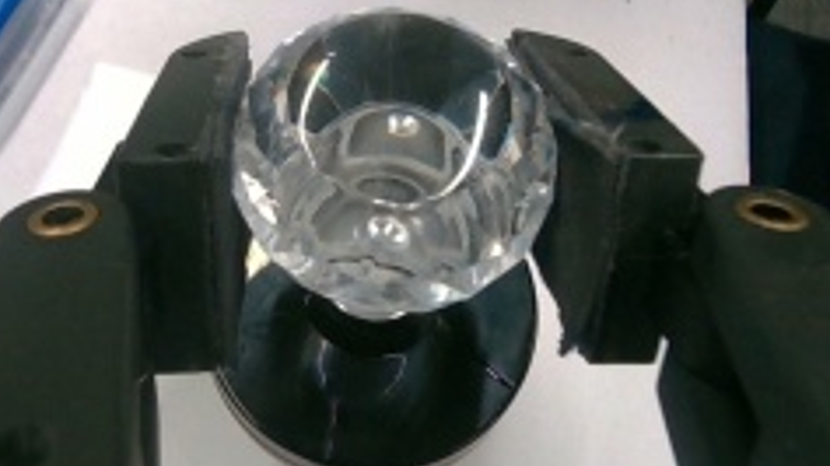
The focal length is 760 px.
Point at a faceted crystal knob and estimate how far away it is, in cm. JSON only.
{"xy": [393, 180], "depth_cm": 9.6}
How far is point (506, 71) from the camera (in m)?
0.096
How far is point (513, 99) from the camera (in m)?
0.095
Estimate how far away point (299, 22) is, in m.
0.205
